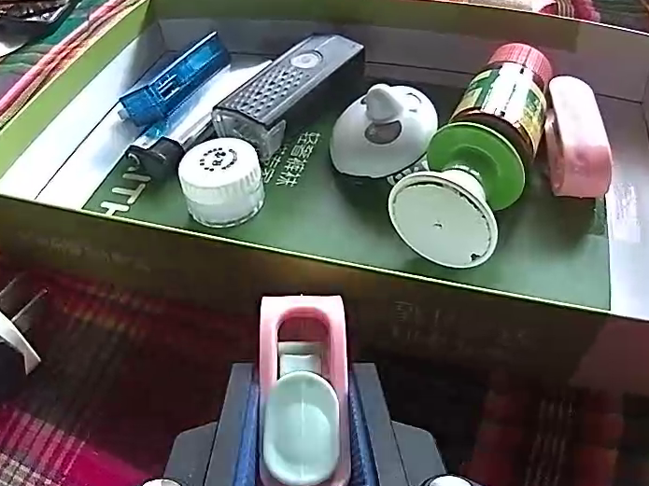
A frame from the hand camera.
In the real world, how wide is the white cap at (218,173)?
a) 51 millimetres
b) 192 millimetres
c) 26 millimetres
d) 99 millimetres

c)

Can you estimate how far the pink case at (577,148) is from the white cap at (218,173)?
a) 63 millimetres
b) 119 millimetres

b)

